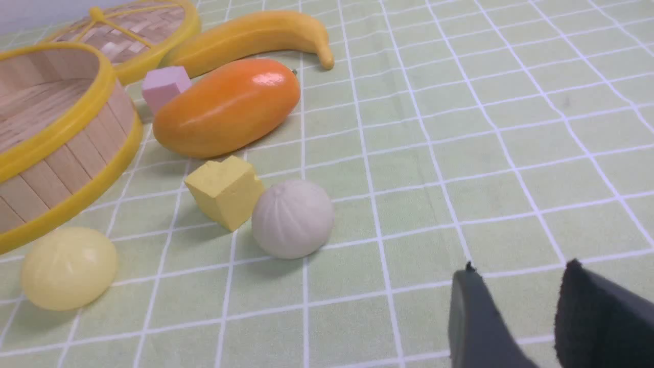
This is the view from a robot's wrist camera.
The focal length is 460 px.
Can I get the width of the pleated bun @ (292, 218)? Round it.
5 cm.
what's the real distance the pleated bun @ (292, 218) to the yellow bun @ (69, 268)
Round it.
14 cm.
